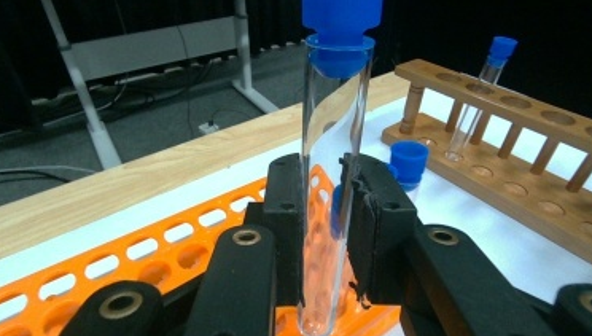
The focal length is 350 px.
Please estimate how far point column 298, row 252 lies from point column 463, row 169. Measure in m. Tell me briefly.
About 0.29 m, straight-line.

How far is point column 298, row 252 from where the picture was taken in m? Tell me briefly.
About 0.08 m from the camera.

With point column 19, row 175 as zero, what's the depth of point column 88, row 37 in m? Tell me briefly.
0.24 m.

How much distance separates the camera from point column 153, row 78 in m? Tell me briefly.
I'd say 2.00 m.

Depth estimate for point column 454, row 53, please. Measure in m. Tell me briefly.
Point column 454, row 53 sits about 1.05 m away.

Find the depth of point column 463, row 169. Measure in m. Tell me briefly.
Its depth is about 0.32 m.

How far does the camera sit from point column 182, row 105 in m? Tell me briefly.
About 1.76 m.

